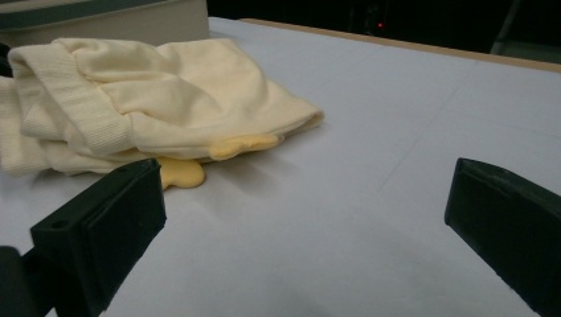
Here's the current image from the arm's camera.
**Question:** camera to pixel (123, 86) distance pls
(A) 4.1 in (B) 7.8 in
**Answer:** (B) 7.8 in

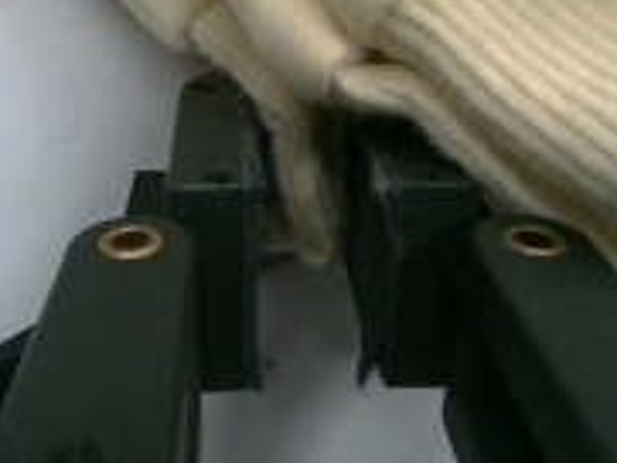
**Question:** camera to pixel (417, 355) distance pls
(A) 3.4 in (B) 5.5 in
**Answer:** (A) 3.4 in

